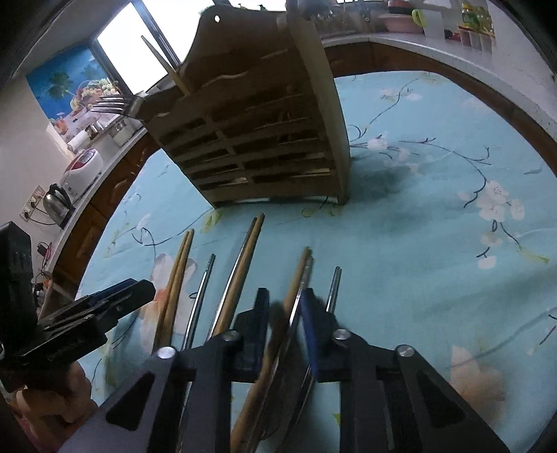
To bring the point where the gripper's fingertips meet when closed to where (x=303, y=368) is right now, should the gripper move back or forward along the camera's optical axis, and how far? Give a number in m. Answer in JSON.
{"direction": "back", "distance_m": 0.026}

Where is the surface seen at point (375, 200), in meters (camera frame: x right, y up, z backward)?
(0.069, 0.029, -0.148)

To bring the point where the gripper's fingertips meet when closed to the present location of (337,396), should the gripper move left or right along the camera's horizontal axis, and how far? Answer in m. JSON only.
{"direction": "right", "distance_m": 0.027}

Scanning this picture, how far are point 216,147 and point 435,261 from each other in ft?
0.56

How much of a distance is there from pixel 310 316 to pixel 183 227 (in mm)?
188

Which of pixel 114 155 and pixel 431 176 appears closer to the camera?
pixel 431 176

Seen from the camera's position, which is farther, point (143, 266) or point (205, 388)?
point (143, 266)

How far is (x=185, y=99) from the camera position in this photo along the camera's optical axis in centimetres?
11.1

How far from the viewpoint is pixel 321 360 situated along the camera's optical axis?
0.07 metres

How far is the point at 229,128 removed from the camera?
0.422 ft

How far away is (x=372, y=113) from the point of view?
220 millimetres

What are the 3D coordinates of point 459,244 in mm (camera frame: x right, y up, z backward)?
(113, -3, -103)

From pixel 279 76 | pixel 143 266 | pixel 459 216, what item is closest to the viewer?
pixel 279 76

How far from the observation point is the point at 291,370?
104mm

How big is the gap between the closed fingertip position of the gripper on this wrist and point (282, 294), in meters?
0.006

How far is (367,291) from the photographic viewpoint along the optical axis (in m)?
0.12

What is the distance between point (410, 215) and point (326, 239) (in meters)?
0.06

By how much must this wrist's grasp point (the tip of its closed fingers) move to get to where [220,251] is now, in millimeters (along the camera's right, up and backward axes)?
(-55, 26, -50)

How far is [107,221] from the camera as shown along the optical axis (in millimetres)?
838

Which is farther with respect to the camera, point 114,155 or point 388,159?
point 114,155

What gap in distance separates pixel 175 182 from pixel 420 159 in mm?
337

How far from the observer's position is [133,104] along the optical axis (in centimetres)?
12.2

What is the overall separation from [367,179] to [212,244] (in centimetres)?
14.5

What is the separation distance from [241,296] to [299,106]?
128 mm

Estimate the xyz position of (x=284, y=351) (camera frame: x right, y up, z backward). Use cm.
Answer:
(0.1, -6.5, -11.2)

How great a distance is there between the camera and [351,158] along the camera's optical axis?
18.6 cm

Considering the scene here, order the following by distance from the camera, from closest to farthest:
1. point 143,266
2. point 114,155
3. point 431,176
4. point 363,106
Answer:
1. point 431,176
2. point 143,266
3. point 363,106
4. point 114,155
